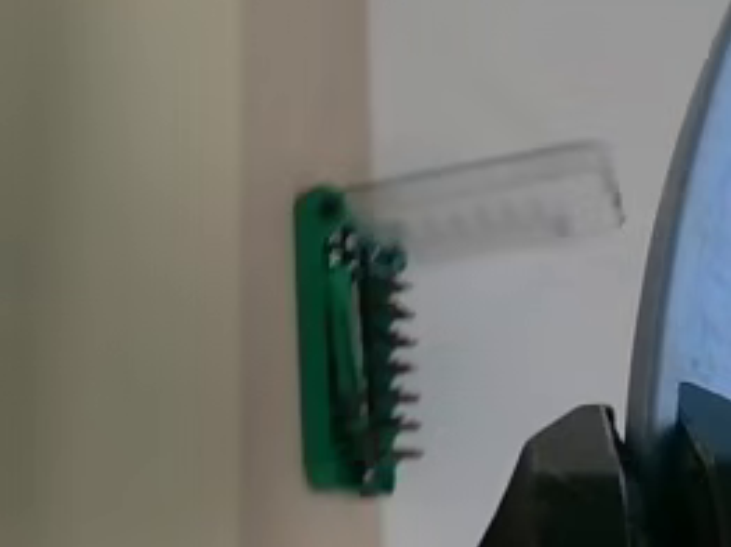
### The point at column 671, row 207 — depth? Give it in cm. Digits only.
8.9

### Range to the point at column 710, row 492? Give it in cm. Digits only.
7.2

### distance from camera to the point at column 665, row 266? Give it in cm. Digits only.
8.7

